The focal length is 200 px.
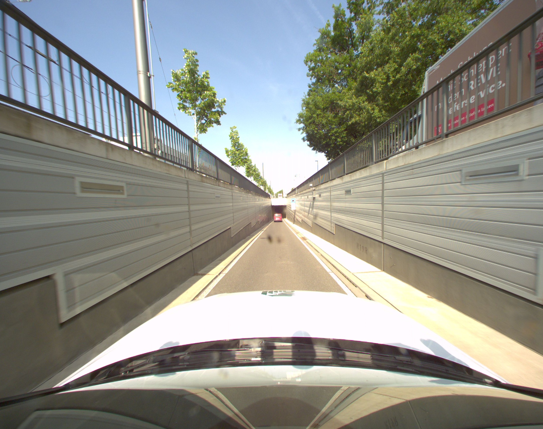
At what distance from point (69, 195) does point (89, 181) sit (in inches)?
11.5

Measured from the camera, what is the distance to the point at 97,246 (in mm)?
2476

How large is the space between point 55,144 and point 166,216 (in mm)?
2115

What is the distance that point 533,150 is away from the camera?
2070 millimetres

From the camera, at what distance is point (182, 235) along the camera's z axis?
15.4 feet

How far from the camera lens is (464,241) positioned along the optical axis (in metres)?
2.90

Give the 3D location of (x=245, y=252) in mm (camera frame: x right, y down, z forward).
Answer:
(-1240, 1607, 8355)

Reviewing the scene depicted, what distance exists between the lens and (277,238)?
1348cm

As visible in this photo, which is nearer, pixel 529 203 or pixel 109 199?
pixel 529 203

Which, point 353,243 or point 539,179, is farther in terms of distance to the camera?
point 353,243

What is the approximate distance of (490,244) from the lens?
254 cm

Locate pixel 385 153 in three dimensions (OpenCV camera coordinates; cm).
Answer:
(285, -153, 526)

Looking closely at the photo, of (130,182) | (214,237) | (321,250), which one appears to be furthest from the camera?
(321,250)

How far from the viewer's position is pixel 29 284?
182 cm

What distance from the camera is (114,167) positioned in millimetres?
2815

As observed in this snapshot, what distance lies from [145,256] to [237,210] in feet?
25.6

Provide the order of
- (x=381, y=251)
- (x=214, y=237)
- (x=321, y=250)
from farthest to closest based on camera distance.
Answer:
1. (x=321, y=250)
2. (x=214, y=237)
3. (x=381, y=251)

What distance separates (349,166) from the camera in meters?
7.97

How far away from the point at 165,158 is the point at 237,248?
577 centimetres

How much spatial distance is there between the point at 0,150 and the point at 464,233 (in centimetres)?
512

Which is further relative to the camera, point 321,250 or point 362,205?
point 321,250

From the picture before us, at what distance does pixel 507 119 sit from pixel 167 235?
5.34m

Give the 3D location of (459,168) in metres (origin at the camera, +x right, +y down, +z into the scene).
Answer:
(2.65, -0.64, 2.93)
